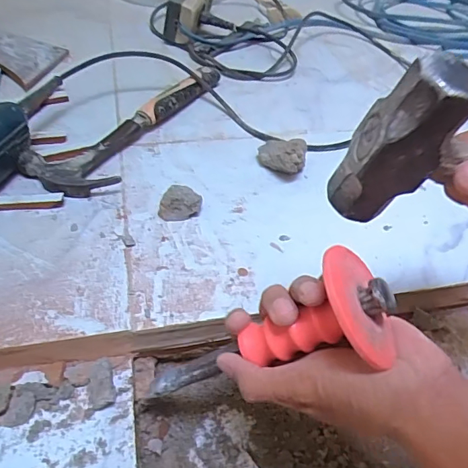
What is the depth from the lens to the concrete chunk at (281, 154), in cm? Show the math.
Edges: (256, 156), (305, 156)
Actual size parallel to the image plane ≈ 5.6 cm
Size in pixels = 305 - 256 = 49 px
Focal length ≈ 460 px
Distance = focal length * actual size / size in pixels = 460 * 5.6 / 49 = 52.6 cm
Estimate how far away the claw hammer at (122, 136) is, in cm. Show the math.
Edges: (21, 173), (220, 79)
Actual size parallel to the image plane ≈ 26.4 cm
Size in pixels = sqrt((220 - 21)^2 + (173 - 79)^2) = 220 px
Distance = focal length * actual size / size in pixels = 460 * 26.4 / 220 = 55.2 cm
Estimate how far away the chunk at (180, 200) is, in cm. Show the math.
Edges: (159, 204), (202, 204)
Actual size parallel to the image plane ≈ 4.4 cm
Size in pixels = 202 - 159 = 43 px
Distance = focal length * actual size / size in pixels = 460 * 4.4 / 43 = 47.1 cm
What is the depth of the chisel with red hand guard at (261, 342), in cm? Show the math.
Edges: (149, 387), (395, 357)
Actual size parallel to the image plane ≈ 17.2 cm
Size in pixels = sqrt((395 - 149)^2 + (387 - 357)^2) = 248 px
Distance = focal length * actual size / size in pixels = 460 * 17.2 / 248 = 31.9 cm
